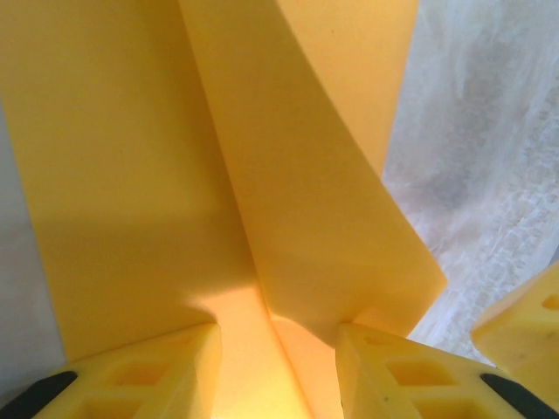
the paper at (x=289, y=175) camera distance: 0.080m
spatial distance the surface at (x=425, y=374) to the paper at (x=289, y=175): 0.051m
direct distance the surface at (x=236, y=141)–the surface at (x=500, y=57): 0.133m
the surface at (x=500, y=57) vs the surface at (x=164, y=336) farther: the surface at (x=500, y=57)
